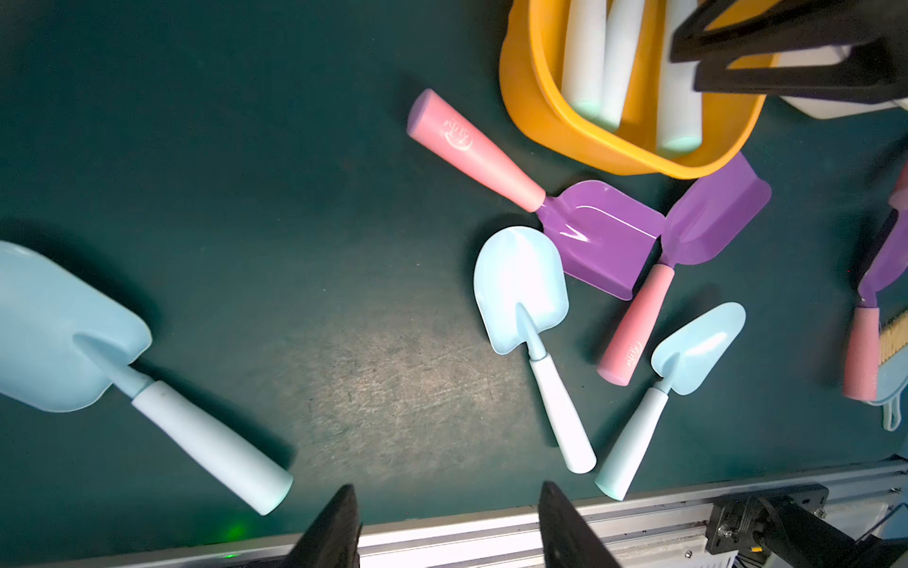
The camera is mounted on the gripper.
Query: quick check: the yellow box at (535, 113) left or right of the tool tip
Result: Right
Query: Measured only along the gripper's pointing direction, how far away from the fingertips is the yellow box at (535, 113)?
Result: Approximately 14.6 centimeters
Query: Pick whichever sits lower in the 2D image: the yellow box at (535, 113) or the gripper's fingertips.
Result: The gripper's fingertips
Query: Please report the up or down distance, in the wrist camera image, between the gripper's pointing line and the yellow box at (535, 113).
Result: Up by 9.4 centimeters
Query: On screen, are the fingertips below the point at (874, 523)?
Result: No
